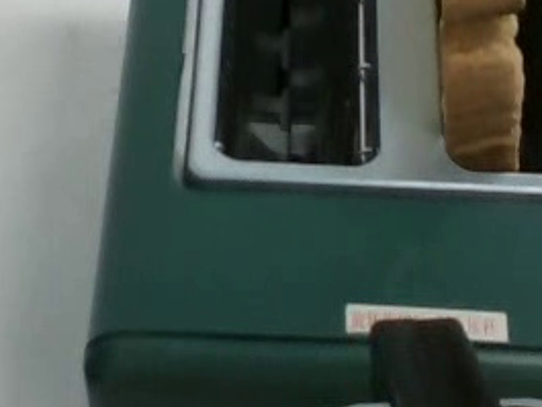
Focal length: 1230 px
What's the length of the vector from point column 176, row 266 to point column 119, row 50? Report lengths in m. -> 0.25
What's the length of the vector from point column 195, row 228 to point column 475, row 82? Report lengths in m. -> 0.06
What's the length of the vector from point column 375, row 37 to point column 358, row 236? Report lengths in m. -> 0.05
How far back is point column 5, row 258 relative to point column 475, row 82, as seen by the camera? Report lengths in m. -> 0.18
